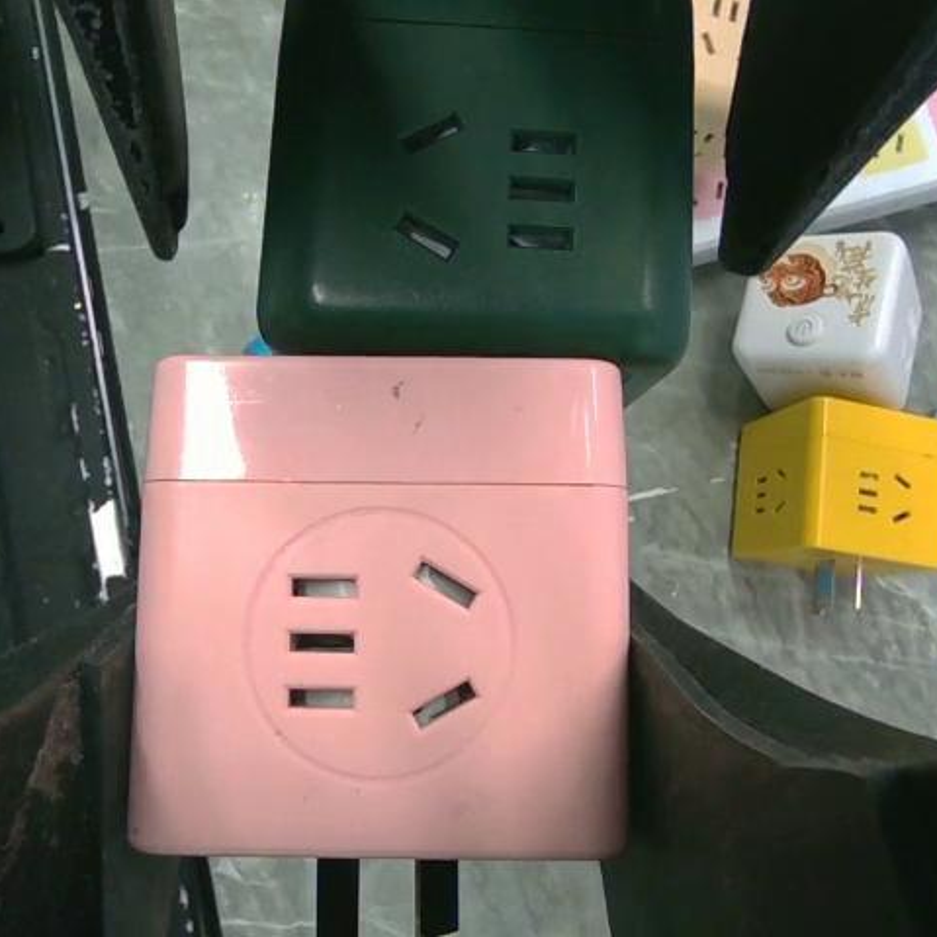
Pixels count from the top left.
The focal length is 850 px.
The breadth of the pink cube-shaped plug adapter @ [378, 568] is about 6 centimeters.
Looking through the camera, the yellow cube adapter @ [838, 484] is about 31 centimeters away.
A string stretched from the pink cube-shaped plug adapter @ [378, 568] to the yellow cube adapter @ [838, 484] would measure 27 centimeters.
